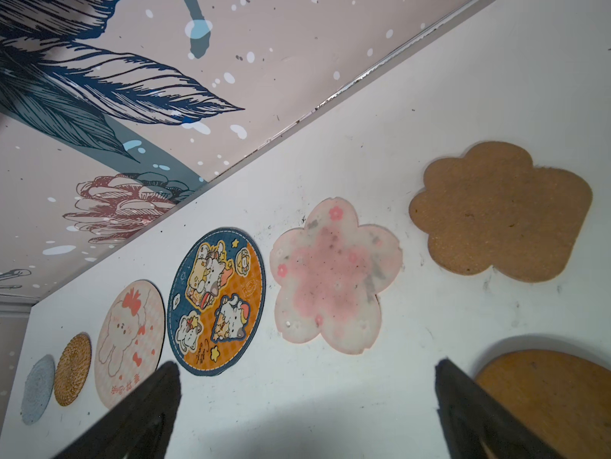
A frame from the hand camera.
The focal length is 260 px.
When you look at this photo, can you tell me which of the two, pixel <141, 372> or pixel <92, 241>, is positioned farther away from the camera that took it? Pixel <92, 241>
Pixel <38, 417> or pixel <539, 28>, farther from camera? Pixel <38, 417>
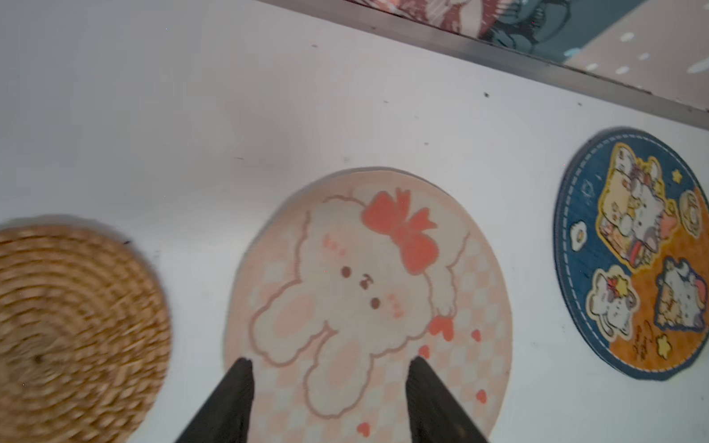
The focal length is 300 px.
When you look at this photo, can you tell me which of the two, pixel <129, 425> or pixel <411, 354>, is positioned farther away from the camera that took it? Pixel <411, 354>
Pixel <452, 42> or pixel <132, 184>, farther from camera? Pixel <452, 42>
